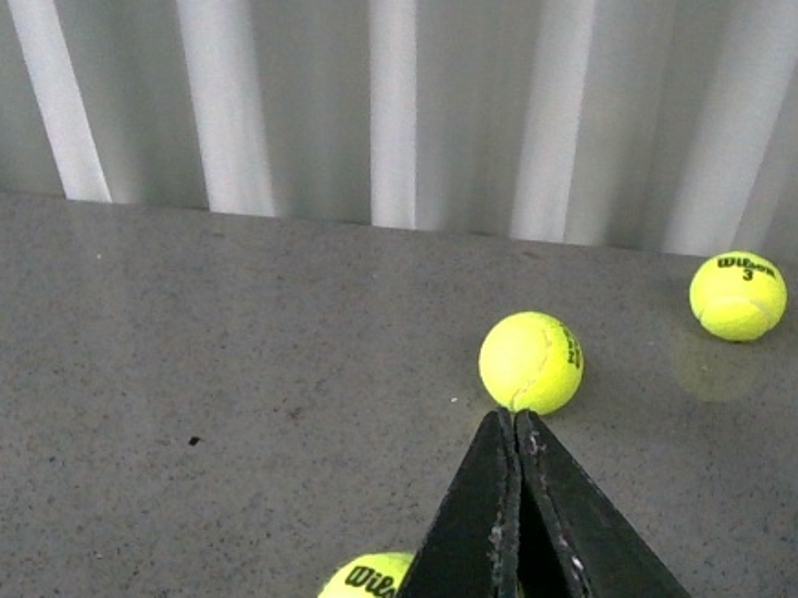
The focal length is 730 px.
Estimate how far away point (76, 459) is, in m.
0.43
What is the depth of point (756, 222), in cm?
65.5
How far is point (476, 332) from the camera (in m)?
0.56
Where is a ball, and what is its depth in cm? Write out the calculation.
Pixel: (529, 360)
Opposite edges: (479, 354), (584, 371)
Apparent span = √((584 - 479)² + (371 - 354)²) = 106 px
Physical span ≈ 6.7 cm
Depth = focal length × physical span / apparent span = 730 × 6.7 / 106 = 46.1 cm
